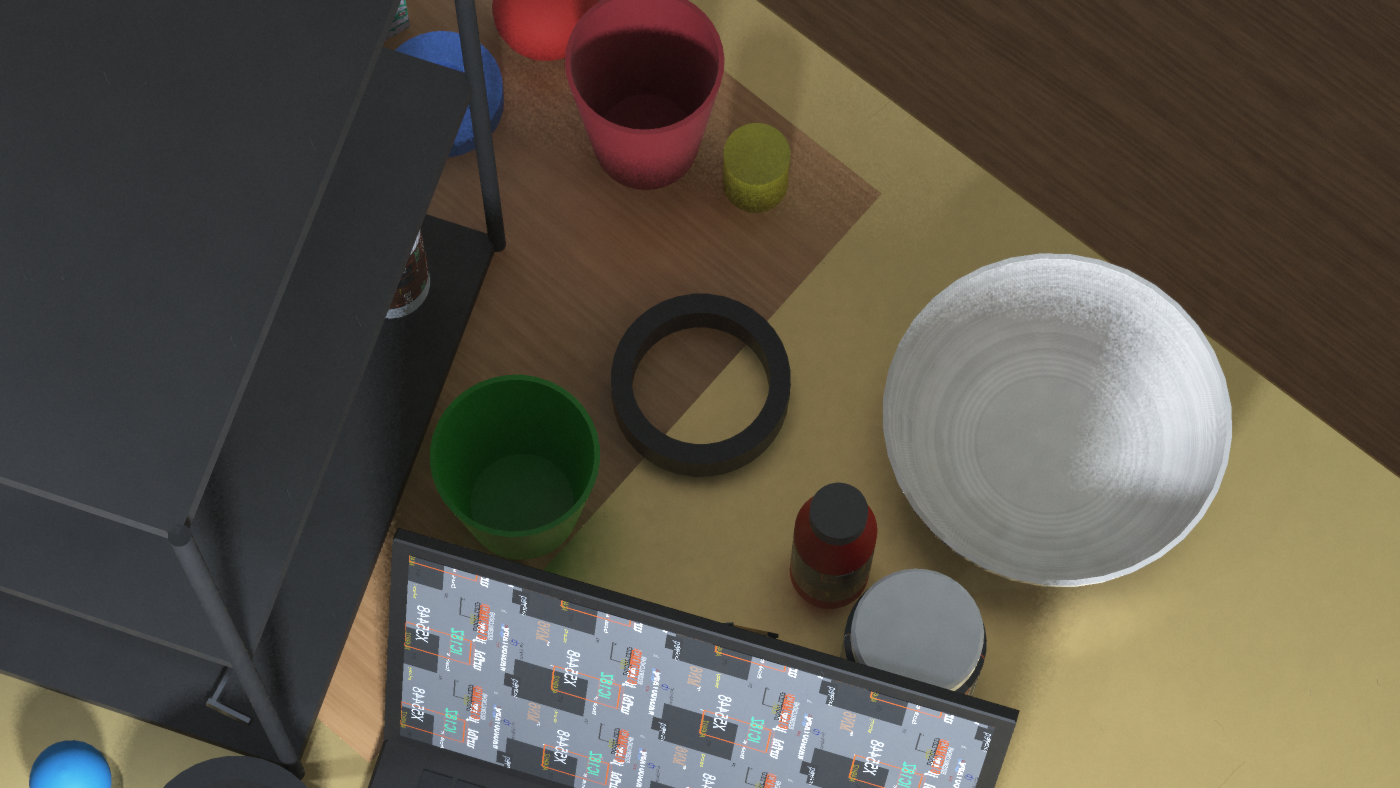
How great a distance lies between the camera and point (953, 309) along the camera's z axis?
1.872m

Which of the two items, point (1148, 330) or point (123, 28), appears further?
point (1148, 330)

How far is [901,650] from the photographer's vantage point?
174.9 centimetres

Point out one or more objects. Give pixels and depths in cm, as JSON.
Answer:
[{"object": "cylinder", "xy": [756, 167], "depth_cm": 189.1}, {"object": "cup", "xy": [645, 86], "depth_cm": 193.8}]

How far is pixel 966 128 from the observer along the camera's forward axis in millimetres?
2953

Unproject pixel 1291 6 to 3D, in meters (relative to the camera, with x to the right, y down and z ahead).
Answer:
(0.518, -0.339, 2.992)

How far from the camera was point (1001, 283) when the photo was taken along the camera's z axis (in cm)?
187.5

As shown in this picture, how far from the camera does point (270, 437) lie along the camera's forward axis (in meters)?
1.639

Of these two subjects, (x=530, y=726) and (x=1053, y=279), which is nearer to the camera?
(x=530, y=726)

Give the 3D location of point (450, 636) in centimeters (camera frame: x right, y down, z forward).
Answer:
(-12.5, 12.2, 171.7)

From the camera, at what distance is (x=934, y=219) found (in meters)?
1.927

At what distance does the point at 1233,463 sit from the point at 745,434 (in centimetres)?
27.1

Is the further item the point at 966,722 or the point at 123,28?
the point at 966,722

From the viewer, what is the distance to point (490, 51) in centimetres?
195.8

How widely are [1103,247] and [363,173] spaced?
1.338m

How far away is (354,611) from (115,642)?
12.9 cm

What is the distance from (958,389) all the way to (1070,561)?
0.117 m

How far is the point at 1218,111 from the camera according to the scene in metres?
2.960
